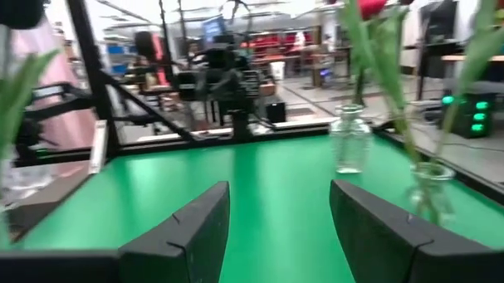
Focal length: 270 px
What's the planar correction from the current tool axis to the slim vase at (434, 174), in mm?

right by 194 millimetres, down by 76 millimetres

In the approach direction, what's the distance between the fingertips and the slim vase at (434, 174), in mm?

174 millimetres

